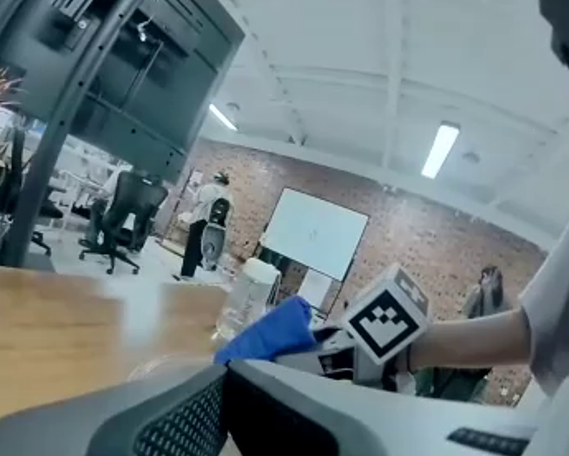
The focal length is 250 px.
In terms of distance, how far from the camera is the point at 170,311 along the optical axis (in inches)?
16.80

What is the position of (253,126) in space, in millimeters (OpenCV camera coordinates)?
(-480, -1716, 4057)

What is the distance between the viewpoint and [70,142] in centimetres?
211.6

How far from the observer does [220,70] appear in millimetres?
811

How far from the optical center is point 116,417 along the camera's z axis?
0.160 ft

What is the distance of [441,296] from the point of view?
3204mm

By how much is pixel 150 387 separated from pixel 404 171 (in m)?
4.255

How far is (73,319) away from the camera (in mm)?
239

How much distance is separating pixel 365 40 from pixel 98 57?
228.5cm

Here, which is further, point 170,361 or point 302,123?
point 302,123

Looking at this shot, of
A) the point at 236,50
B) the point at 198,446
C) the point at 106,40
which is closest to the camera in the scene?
the point at 198,446

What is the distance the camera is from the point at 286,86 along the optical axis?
2930 mm

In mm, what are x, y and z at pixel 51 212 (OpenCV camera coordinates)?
(-1870, -165, 1485)

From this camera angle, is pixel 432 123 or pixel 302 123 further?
pixel 302 123

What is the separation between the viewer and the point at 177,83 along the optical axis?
672 mm

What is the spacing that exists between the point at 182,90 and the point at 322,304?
3151mm

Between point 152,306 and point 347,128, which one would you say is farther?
point 347,128

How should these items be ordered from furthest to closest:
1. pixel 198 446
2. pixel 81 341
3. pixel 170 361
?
pixel 170 361 > pixel 81 341 > pixel 198 446

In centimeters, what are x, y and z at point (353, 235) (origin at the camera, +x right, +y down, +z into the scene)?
(82.4, 8.3, 301.0)

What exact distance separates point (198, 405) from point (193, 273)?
123.53 inches

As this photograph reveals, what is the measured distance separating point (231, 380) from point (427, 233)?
3900 mm

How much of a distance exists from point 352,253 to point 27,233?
2953 millimetres

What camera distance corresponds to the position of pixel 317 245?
3068 mm
